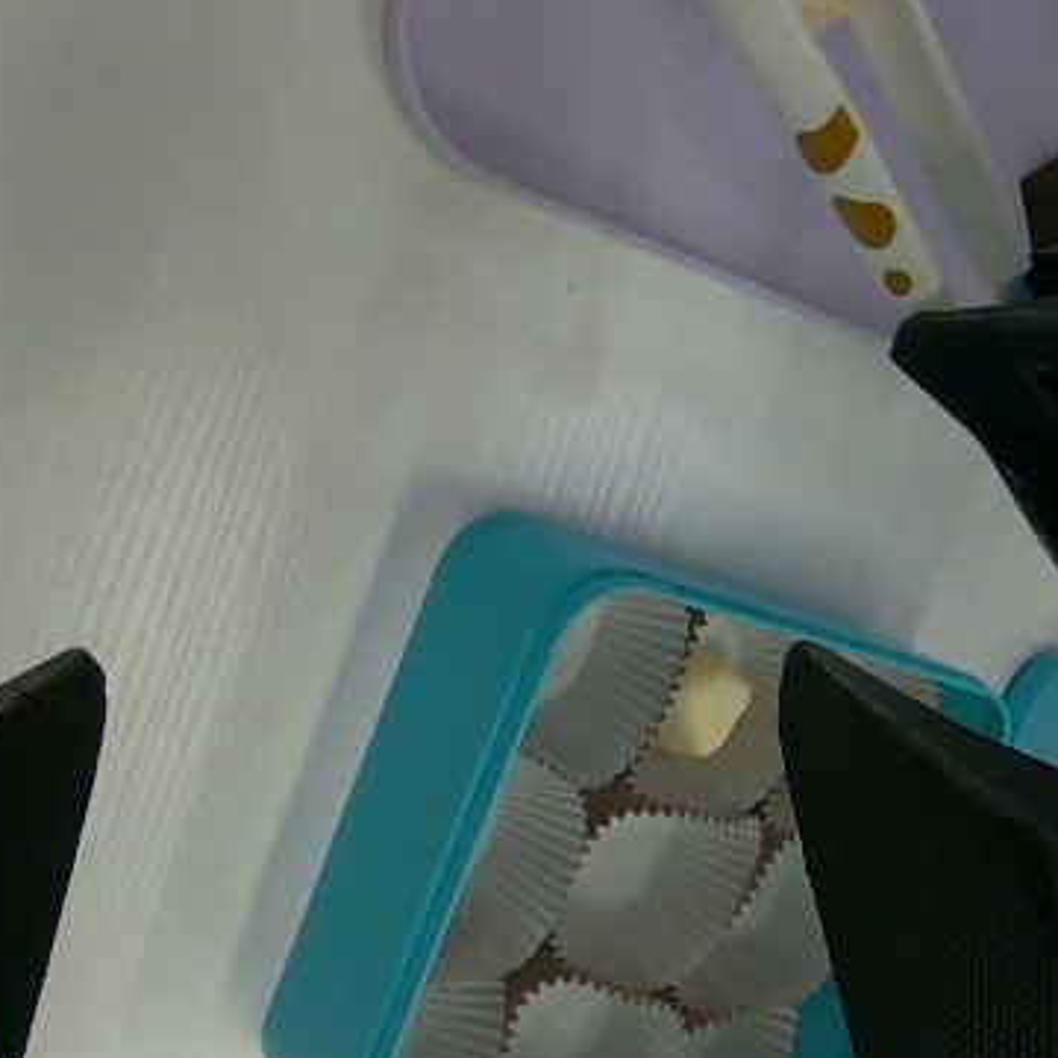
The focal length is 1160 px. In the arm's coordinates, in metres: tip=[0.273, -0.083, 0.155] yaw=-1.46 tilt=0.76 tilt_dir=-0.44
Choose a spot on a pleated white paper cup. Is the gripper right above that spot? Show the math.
Pleated white paper cup: at (515, 894)
Spot straight below the gripper: (164, 459)
Offset right in the picture ≈ 0.090 m
Offset up in the picture ≈ -0.136 m
Picture right, in the arm's axes = (cos(yaw), sin(yaw)) = (cos(-1.46), sin(-1.46)) = (0.111, -0.994)
Picture up, in the arm's axes = (-sin(yaw), cos(yaw)) = (0.994, 0.111)
Move = offset right × picture right + offset up × picture up = 0.090 × (0.111, -0.994) + (-0.136) × (0.994, 0.111) = (-0.125, -0.105) m
Goal = tip + move = (0.273, -0.083) + (-0.125, -0.105) = (0.148, -0.188) m
Length of the move = √((-0.125)² + (-0.105)²) = 0.163 m
Lined up (within 0.02 m)? 0.163 ≥ 0.02, so no
